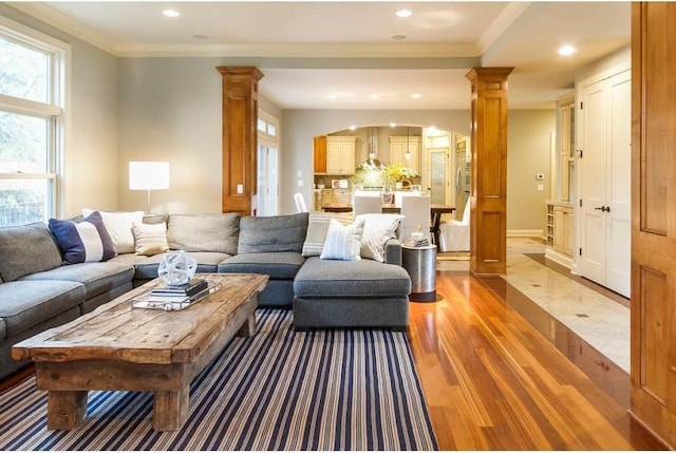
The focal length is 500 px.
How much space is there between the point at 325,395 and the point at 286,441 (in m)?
0.52

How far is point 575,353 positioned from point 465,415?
1352 millimetres

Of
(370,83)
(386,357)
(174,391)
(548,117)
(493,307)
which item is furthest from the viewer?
(548,117)

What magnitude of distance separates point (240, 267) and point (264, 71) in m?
2.97

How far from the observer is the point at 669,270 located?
2109 mm

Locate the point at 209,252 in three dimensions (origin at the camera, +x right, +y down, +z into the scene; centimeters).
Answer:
(-126, 26, 489)

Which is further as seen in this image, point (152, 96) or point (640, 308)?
point (152, 96)

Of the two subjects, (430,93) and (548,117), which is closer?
(430,93)

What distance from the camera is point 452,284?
5695mm

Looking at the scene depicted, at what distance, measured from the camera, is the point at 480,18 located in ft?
16.1

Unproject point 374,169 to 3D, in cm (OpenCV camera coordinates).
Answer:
(89, -140, 1221)

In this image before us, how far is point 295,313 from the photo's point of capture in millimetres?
3812

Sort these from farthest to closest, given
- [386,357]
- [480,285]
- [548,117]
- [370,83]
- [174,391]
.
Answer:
[548,117]
[370,83]
[480,285]
[386,357]
[174,391]

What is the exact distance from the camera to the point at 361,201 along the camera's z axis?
23.2 feet

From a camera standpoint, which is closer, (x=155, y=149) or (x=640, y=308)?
(x=640, y=308)

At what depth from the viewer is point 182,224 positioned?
16.7 feet

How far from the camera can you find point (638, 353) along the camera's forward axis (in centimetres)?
236

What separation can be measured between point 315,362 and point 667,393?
187 centimetres

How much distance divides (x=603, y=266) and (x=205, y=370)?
14.9 ft

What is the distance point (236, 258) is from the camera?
179 inches

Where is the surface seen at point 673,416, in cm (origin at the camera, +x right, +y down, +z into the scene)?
(140, 79, 208)

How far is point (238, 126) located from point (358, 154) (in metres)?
6.86

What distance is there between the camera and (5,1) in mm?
4207
